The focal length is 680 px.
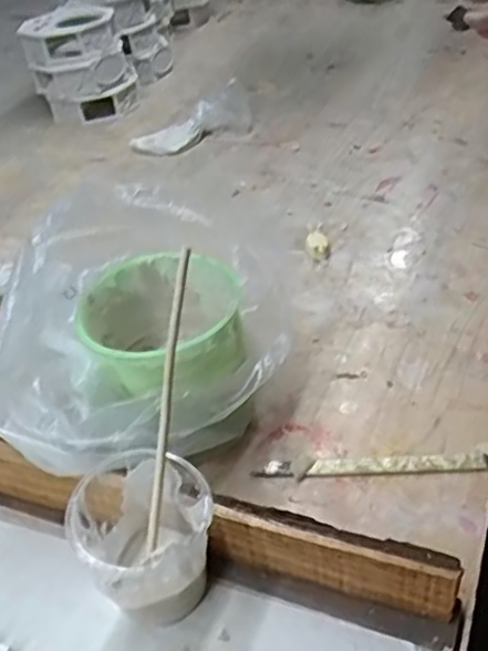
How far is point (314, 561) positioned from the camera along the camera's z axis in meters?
0.34

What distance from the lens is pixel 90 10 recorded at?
0.89 metres

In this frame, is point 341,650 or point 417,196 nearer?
point 341,650

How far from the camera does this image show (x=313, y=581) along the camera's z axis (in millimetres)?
353

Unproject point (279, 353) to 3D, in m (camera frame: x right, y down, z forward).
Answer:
(0.022, 0.017, 0.411)

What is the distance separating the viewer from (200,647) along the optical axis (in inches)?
13.26

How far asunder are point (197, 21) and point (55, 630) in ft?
3.26

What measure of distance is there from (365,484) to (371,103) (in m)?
0.57

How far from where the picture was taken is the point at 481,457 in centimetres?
41.2

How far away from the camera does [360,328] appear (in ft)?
1.73

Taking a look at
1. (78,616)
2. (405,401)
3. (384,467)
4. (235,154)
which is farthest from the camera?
(235,154)

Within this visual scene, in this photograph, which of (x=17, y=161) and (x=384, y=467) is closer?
(x=384, y=467)

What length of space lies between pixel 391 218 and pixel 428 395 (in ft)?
0.77

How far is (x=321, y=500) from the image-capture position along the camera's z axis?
407 millimetres

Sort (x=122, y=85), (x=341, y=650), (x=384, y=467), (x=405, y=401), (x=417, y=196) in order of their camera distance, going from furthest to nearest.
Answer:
(x=122, y=85) → (x=417, y=196) → (x=405, y=401) → (x=384, y=467) → (x=341, y=650)

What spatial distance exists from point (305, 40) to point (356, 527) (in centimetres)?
78.9

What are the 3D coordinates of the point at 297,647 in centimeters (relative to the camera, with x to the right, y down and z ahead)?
(2.6, 15.9, 33.2)

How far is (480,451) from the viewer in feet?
1.36

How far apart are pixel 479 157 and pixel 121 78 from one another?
445 mm

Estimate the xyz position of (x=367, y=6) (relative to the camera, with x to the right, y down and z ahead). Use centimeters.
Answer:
(19.9, -50.9, 110.2)

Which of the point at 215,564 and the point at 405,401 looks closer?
the point at 215,564

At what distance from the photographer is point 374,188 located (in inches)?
26.77

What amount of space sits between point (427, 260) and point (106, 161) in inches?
15.78
